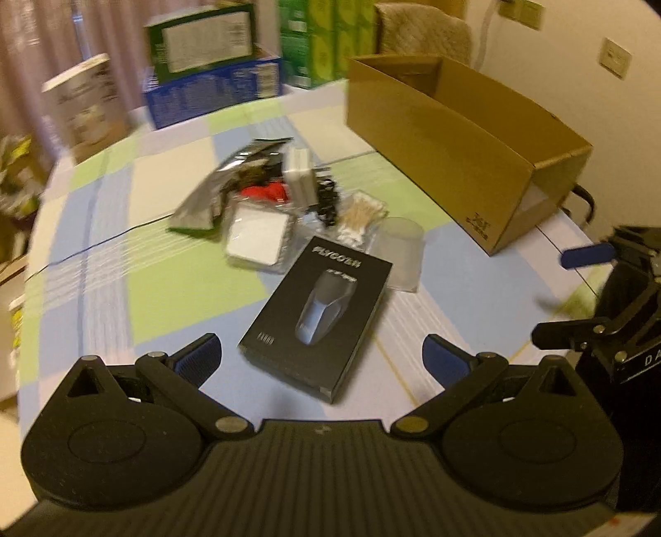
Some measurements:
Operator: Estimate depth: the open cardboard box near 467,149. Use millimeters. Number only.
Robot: 295
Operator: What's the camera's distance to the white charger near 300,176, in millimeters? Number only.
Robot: 329
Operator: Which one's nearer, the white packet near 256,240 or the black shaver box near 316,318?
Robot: black shaver box
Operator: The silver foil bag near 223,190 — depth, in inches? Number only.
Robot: 13.3
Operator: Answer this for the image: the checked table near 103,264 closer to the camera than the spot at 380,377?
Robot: No.
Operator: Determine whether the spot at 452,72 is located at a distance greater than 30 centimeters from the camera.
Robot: Yes.
